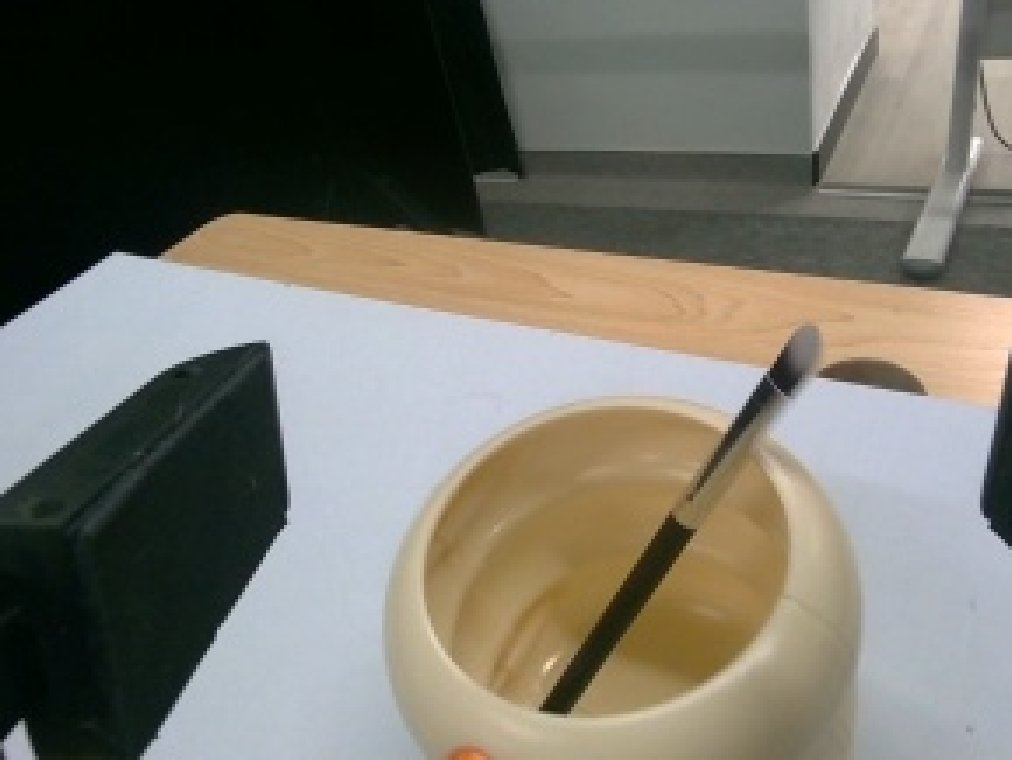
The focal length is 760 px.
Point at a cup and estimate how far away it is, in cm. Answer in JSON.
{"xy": [723, 681], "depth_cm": 13.7}
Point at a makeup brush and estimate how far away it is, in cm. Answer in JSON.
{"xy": [793, 365], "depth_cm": 15.9}
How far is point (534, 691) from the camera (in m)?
0.22
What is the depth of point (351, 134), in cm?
147.0
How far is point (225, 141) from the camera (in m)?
1.41
